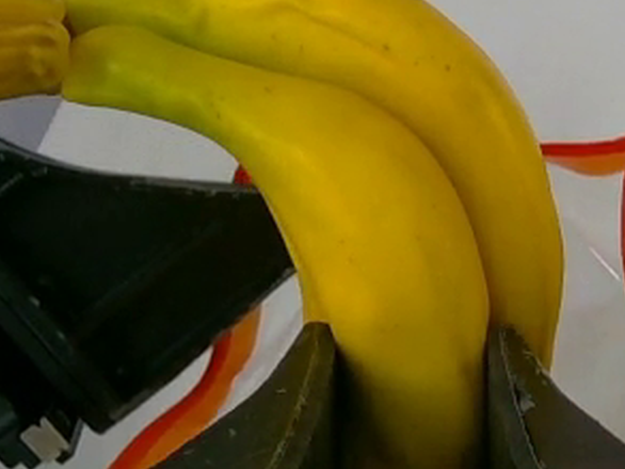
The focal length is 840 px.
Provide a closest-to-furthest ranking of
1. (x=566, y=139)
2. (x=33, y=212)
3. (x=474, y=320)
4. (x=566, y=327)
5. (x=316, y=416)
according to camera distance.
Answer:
(x=316, y=416)
(x=474, y=320)
(x=33, y=212)
(x=566, y=327)
(x=566, y=139)

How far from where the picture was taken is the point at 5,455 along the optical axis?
0.199 meters

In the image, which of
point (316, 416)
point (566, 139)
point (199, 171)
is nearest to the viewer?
point (316, 416)

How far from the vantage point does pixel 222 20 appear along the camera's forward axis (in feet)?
0.430

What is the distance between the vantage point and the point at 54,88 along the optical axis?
13.2 centimetres

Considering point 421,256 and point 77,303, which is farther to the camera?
point 77,303

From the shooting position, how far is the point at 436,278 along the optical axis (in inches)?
4.75

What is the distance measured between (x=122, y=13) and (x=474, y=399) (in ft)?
0.263

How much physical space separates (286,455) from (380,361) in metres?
0.034

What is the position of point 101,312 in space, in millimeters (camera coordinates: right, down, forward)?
(-52, 20, 222)

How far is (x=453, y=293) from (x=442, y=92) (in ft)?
0.102

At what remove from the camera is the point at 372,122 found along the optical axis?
0.406 ft

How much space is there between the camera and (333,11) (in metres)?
0.128

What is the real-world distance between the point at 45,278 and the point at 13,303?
0.012 meters

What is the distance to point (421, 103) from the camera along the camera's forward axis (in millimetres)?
127

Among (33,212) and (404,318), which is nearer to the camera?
(404,318)

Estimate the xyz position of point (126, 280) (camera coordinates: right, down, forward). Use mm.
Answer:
(-46, 12, 224)

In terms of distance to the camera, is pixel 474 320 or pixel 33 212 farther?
pixel 33 212

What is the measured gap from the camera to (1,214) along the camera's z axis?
0.217 metres

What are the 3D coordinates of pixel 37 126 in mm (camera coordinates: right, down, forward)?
(-236, -94, 769)

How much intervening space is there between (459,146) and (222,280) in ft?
0.378

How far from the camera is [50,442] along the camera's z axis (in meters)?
0.202
